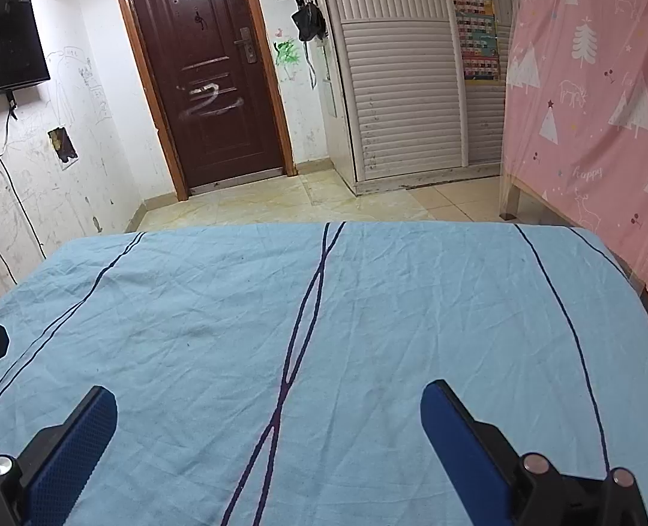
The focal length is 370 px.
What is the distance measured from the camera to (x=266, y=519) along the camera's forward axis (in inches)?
4.74

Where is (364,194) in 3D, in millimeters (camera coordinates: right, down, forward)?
(254, -422, 2234)

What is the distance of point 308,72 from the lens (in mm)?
2317

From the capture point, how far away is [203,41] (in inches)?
82.51

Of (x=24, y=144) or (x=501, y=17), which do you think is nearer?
(x=24, y=144)

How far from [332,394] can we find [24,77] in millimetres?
1746

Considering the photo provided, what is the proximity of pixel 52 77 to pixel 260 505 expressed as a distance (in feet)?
7.05

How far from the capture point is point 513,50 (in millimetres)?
1359

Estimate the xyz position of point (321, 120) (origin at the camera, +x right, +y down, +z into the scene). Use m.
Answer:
(0.010, -1.025, 2.531)

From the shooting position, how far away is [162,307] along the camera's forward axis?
0.25 meters

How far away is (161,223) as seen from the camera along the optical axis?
7.550ft

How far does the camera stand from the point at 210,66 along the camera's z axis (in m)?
2.21

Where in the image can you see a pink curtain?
(624, 115)

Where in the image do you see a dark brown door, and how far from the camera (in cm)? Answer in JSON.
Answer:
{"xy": [203, 55], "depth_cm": 215.0}

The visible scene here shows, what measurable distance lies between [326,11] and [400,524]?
207.6cm

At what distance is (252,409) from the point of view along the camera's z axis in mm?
171

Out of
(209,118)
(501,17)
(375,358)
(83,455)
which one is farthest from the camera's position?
(209,118)

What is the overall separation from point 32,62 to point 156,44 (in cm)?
112.2

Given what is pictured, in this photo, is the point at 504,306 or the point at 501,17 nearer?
the point at 504,306

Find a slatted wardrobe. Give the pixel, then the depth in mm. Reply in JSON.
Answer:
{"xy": [395, 44], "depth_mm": 1779}
